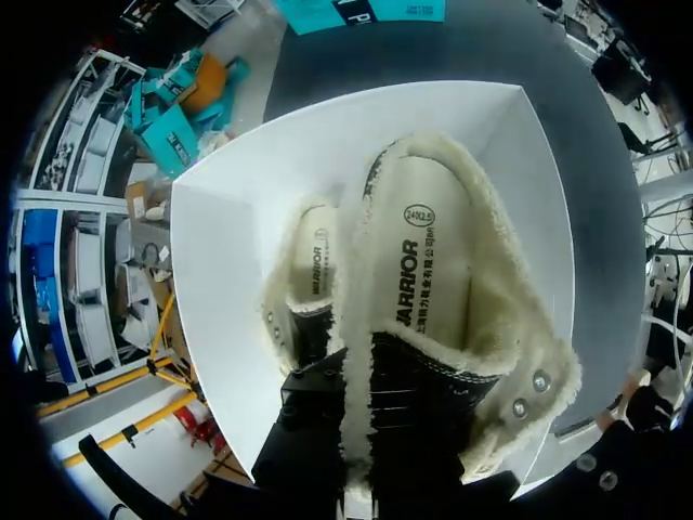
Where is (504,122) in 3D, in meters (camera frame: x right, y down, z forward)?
(0.126, -0.121, 0.132)

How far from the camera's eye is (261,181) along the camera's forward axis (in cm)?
21.8

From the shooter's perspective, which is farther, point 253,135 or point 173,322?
point 173,322

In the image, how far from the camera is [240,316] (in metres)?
0.24

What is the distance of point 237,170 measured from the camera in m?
0.18

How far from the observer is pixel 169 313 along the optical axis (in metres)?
1.26

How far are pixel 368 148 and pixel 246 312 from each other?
226 mm

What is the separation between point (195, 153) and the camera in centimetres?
105.1

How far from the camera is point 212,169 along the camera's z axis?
0.16 m

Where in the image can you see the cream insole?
[418,272]

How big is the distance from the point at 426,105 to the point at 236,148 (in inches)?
5.62

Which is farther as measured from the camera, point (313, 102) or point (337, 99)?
point (313, 102)

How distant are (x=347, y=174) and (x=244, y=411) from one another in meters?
0.29

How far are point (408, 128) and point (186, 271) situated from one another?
22.8 centimetres

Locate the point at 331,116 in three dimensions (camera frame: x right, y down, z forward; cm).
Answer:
(-1.5, -10.3, 13.1)

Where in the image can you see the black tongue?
[418, 395]

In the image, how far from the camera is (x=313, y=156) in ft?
0.62

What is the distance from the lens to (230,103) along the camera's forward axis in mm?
1103
